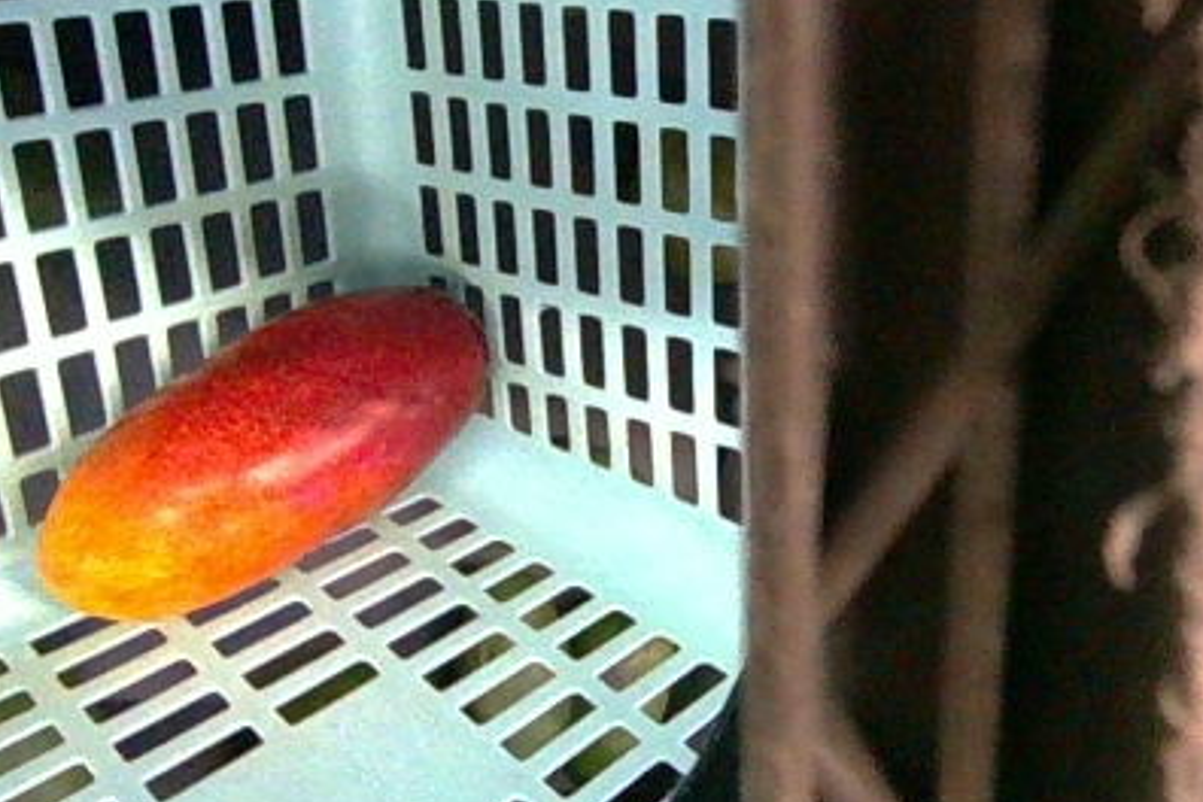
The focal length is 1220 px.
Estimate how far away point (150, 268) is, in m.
0.306
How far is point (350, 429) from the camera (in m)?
0.286
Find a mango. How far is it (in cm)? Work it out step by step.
Position in the image: (259, 454)
Opposite edges: (205, 365), (319, 545)
Apparent size = √((319 − 205)² + (545 − 365)²) = 213 px
Actual size ≈ 5.0 cm
Depth = focal length × actual size / apparent size = 1220 × 5.0 / 213 = 28.6 cm
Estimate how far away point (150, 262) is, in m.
0.306
